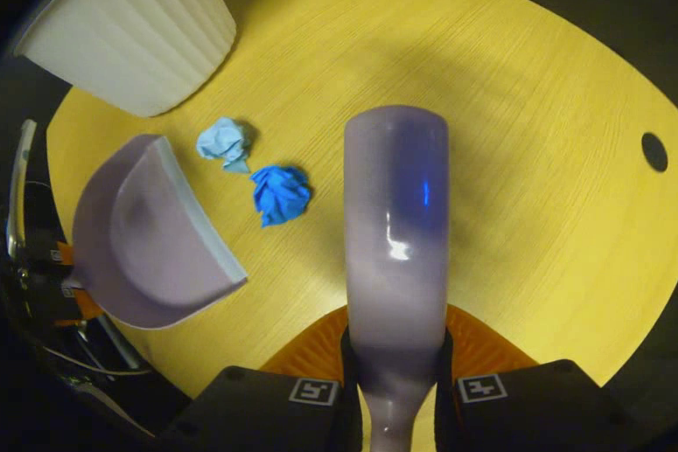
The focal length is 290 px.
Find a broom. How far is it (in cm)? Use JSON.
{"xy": [395, 220], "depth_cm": 8.9}
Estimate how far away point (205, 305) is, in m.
0.21
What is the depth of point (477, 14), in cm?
22.4
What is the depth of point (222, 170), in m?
0.22
